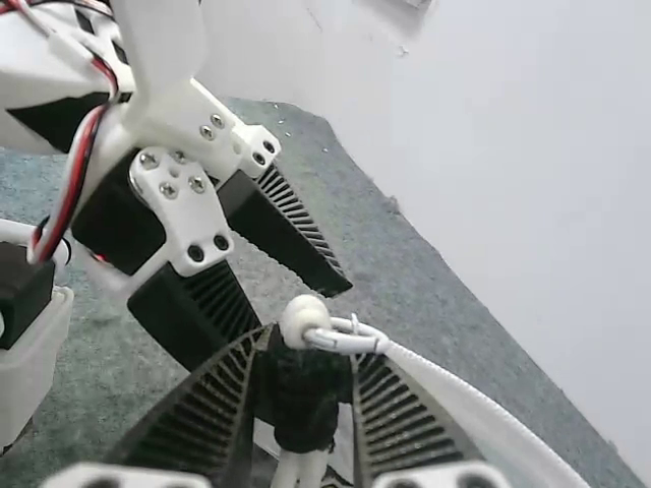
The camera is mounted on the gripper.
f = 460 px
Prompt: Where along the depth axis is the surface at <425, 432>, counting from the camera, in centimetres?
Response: Maybe 8.6cm.

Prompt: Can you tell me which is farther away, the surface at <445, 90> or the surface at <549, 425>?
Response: Farther: the surface at <445, 90>

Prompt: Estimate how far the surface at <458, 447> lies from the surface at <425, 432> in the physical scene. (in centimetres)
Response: My estimate is 0.6cm.

